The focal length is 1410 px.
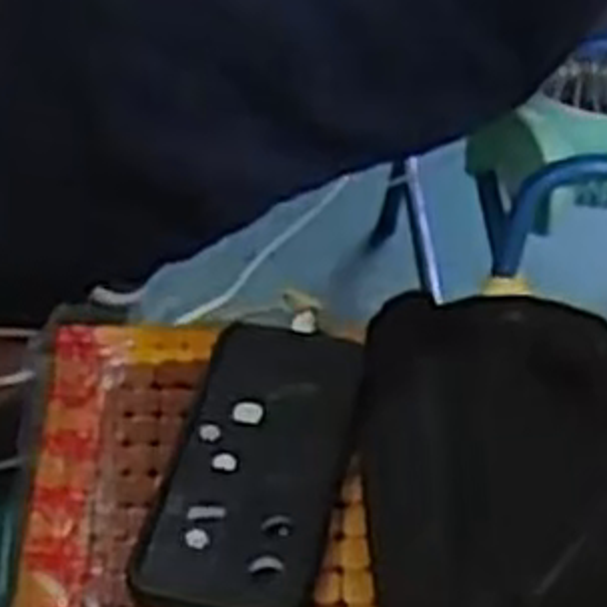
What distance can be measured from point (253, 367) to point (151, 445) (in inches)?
2.54

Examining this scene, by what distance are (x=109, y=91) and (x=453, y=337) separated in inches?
15.31

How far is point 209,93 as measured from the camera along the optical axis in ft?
3.13

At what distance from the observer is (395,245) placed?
1620 millimetres

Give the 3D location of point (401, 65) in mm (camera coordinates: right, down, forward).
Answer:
(64, -154, 906)

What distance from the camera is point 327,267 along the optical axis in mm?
1670

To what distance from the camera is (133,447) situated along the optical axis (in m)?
0.70

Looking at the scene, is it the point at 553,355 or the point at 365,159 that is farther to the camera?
the point at 365,159

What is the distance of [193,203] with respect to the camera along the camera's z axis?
1024 millimetres

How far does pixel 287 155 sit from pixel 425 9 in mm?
146

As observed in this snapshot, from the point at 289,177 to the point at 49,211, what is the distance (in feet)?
0.63

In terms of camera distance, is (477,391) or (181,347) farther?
(181,347)

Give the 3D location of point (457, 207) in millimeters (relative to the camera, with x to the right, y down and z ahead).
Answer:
(157, -98, 1439)

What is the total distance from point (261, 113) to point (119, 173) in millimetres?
130

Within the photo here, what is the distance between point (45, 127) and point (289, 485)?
429 mm

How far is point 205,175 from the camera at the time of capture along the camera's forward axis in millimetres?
999

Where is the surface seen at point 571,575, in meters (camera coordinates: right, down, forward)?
(0.106, 0.107, 0.570)

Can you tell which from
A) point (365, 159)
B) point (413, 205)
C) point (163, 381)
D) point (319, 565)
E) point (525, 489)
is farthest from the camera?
point (413, 205)

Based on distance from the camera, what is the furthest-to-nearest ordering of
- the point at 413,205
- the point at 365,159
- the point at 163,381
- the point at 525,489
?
the point at 413,205
the point at 365,159
the point at 163,381
the point at 525,489

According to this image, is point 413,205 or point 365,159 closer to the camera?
point 365,159

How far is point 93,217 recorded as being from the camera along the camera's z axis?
1.05 meters

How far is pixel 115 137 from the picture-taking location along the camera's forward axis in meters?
0.99

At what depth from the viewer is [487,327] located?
28.30 inches
